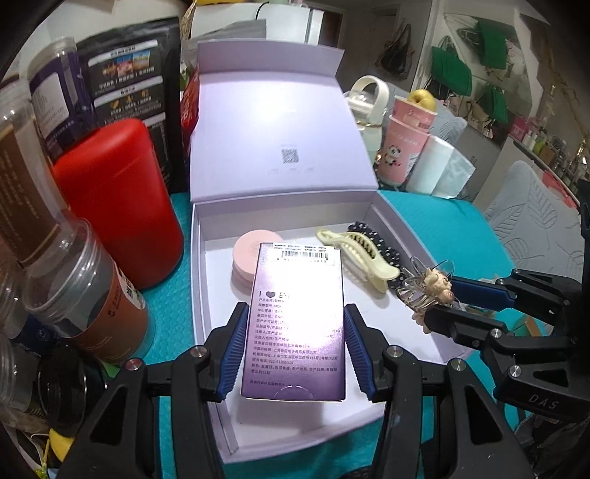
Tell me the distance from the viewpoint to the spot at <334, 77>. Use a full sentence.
Seen from the camera, the spot at <334, 77> lies at a depth of 0.297 meters.

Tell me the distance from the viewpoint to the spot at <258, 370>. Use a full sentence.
Seen from the camera, the spot at <258, 370> lies at a depth of 0.094 meters.

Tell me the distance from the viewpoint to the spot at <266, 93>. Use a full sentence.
Seen from the camera, the spot at <266, 93> lies at a depth of 0.254 meters.

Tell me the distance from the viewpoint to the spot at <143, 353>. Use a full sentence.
Seen from the camera, the spot at <143, 353> lies at a depth of 0.153 meters.

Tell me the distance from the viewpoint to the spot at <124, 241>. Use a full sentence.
Seen from the camera, the spot at <124, 241> lies at a depth of 0.150 meters.

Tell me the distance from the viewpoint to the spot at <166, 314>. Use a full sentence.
Seen from the camera, the spot at <166, 314> lies at a depth of 0.186 meters.

